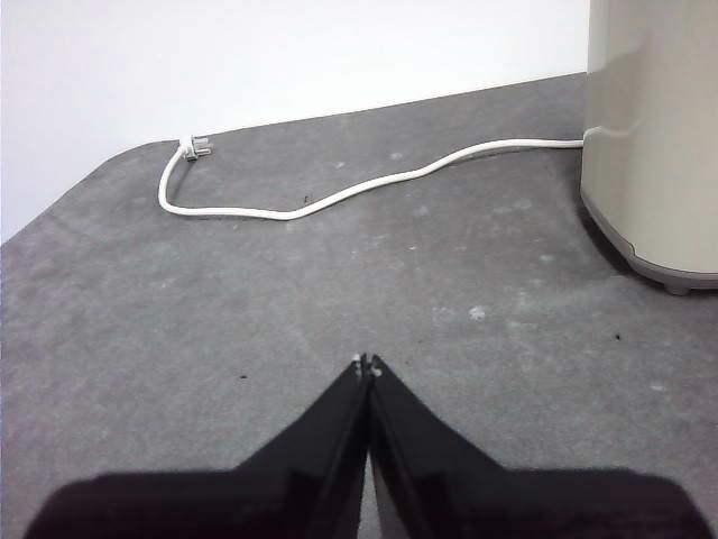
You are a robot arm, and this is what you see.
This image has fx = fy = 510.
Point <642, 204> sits 287 millimetres from the camera.
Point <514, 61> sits 721 millimetres from the camera.
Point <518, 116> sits 608 millimetres from the camera.
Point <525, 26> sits 696 millimetres from the camera.
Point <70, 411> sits 315 millimetres from the camera.
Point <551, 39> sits 705 millimetres from the camera.
